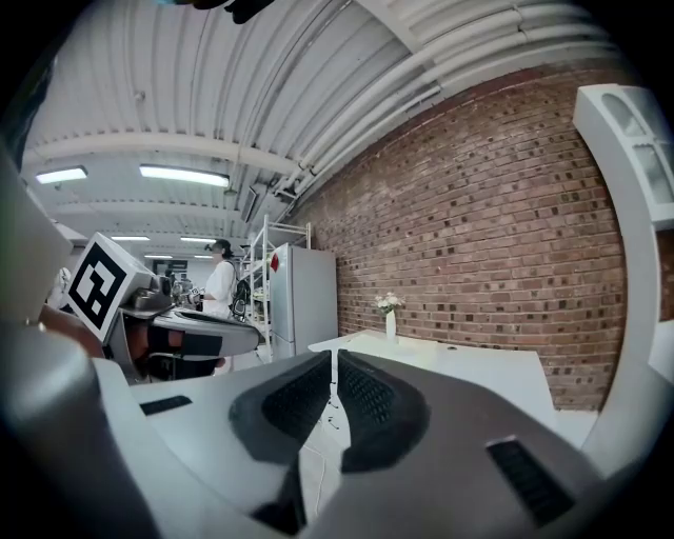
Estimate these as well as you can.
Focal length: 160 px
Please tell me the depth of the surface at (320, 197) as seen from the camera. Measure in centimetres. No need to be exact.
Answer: 202 centimetres
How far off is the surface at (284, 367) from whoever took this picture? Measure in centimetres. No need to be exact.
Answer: 8 centimetres
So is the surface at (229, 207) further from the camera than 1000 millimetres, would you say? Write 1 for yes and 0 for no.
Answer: 1
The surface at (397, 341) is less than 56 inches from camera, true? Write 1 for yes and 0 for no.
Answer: 1
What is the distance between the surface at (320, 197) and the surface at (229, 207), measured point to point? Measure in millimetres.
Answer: 2225 millimetres
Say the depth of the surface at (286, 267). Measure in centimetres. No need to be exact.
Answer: 127 centimetres
